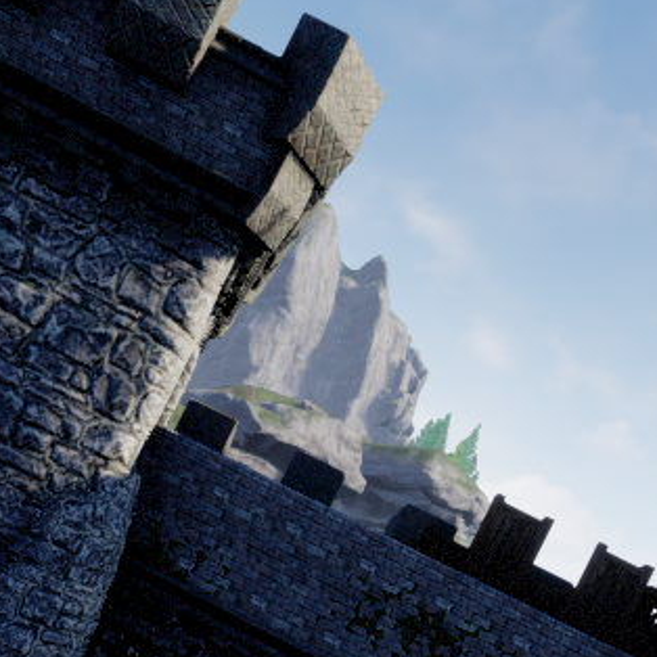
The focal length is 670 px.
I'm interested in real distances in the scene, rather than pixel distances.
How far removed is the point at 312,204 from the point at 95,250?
4.60m

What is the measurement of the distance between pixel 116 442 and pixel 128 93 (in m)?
5.48

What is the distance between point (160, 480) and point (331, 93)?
704cm

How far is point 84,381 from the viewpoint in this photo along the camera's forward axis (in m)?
10.5

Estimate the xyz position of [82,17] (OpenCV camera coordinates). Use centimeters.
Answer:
(-389, -474, 1099)

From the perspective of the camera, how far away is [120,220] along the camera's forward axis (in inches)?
430

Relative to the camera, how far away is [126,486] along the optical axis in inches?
423

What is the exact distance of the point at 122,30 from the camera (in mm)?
10723

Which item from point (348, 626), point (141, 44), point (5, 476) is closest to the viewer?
point (5, 476)

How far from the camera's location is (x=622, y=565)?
43.7ft

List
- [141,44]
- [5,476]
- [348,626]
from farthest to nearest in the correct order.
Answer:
1. [348,626]
2. [141,44]
3. [5,476]

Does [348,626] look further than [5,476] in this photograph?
Yes

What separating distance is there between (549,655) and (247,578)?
18.1ft

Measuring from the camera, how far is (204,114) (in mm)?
11221

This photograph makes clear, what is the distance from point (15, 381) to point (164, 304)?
275 cm

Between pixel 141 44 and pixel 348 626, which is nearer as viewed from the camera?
pixel 141 44

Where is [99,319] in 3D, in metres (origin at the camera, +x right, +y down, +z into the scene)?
(-3.78, -0.17, 10.77)

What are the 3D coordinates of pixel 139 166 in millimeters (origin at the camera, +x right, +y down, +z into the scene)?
(-3049, -2518, 10918)

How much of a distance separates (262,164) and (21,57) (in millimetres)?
4033

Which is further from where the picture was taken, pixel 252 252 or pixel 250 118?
pixel 252 252

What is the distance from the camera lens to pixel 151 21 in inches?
423

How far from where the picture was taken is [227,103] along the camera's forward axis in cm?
1134

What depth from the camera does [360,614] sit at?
11732 millimetres
